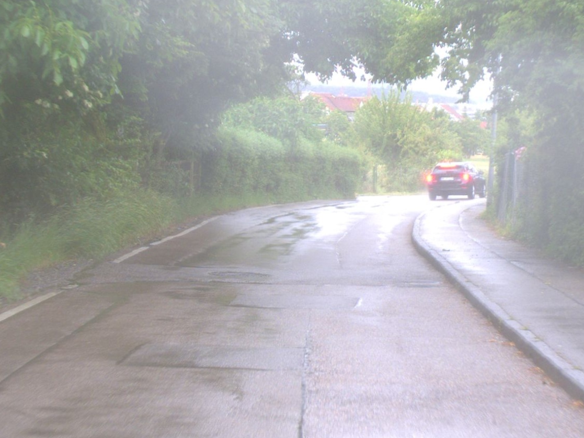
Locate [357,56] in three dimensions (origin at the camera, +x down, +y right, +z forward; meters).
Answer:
(-3.74, 1.51, 41.48)

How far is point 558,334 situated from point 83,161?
1018 centimetres

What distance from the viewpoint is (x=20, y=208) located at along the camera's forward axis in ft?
78.0

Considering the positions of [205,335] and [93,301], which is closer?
[205,335]

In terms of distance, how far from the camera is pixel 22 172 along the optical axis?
947 inches

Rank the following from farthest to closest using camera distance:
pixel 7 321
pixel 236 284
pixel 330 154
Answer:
pixel 330 154 > pixel 236 284 > pixel 7 321

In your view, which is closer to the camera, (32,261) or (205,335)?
(205,335)

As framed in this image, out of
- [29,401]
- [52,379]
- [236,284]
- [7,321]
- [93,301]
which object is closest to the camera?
[29,401]

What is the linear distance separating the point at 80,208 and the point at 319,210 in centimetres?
3276

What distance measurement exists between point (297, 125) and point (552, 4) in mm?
30027

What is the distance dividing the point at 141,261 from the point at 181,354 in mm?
11163

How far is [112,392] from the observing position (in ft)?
38.9

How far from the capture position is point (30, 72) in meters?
18.6

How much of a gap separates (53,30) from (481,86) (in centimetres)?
613

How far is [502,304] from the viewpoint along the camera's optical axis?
18629mm

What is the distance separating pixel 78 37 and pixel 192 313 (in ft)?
9.81

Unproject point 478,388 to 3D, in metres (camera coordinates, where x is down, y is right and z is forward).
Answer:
(1.17, 1.30, 12.48)

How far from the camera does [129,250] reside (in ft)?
81.6

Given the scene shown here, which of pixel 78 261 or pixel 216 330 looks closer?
pixel 216 330

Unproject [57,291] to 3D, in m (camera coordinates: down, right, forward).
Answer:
(0.81, -2.63, 20.26)

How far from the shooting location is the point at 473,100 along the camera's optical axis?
26.1 m

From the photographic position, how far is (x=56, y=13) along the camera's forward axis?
1866 centimetres

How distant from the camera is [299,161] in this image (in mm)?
52196
